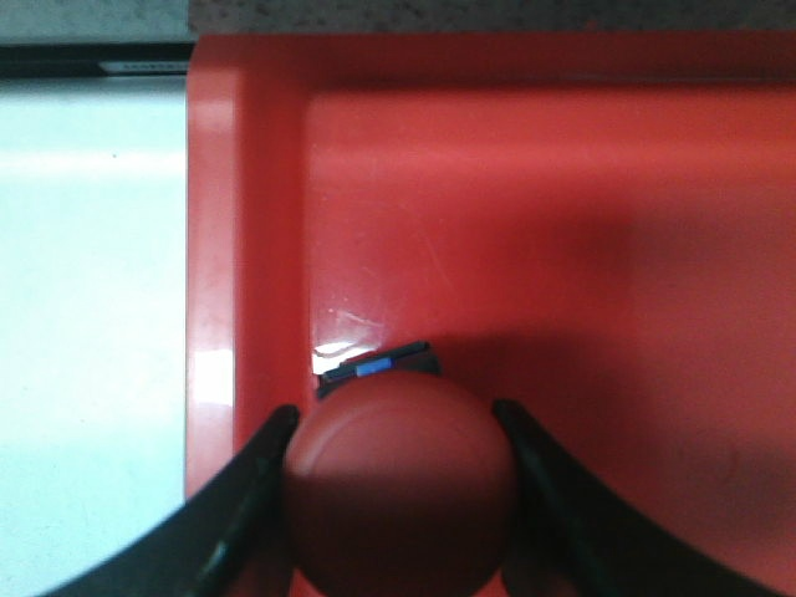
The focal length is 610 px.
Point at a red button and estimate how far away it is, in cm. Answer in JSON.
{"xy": [398, 485], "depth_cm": 9.1}
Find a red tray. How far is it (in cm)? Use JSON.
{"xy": [560, 224], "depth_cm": 17.5}
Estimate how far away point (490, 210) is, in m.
0.176
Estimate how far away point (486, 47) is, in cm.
15.8
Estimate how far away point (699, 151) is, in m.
0.175
